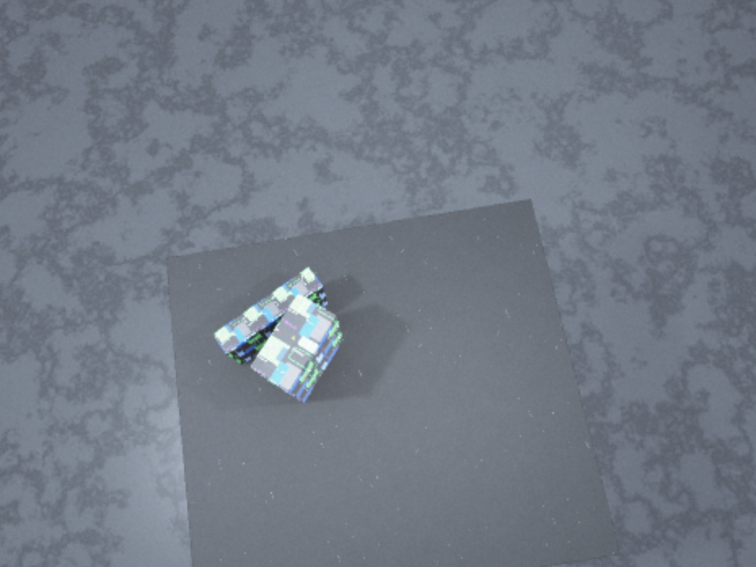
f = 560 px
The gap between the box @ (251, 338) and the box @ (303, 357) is 0.010 m.
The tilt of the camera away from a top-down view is 17 degrees.
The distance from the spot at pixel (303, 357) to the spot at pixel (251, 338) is 0.136 m.
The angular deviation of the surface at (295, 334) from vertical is 90 degrees.
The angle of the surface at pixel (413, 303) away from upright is 90 degrees.
